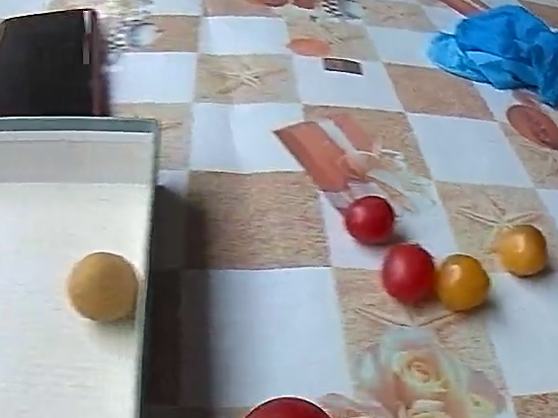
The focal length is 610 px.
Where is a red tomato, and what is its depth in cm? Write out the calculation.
Pixel: (410, 268)
Endpoints: (408, 243), (408, 304)
Size in pixels = 304 - 243 = 61 px
Physical size ≈ 2.5 cm
Distance from the camera = focal length × physical size / size in pixels = 610 × 2.5 / 61 = 25.0 cm
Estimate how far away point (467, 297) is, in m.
0.243
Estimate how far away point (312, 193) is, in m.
0.294
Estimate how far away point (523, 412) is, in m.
0.222
